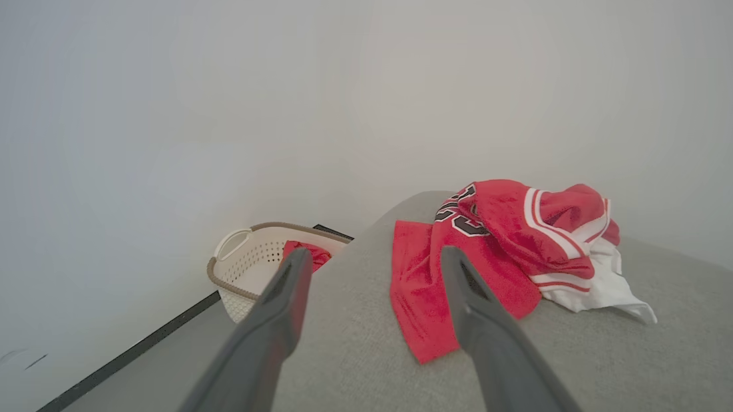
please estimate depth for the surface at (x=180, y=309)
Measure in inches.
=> 28.9 in.
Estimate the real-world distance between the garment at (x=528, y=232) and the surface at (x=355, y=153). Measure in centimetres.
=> 61.4 cm.
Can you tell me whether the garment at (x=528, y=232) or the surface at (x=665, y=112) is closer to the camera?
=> The garment at (x=528, y=232).
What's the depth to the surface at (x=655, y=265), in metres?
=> 0.374 m.
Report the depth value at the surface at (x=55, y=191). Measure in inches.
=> 19.3 in.
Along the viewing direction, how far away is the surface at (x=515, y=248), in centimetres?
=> 31.4 cm.
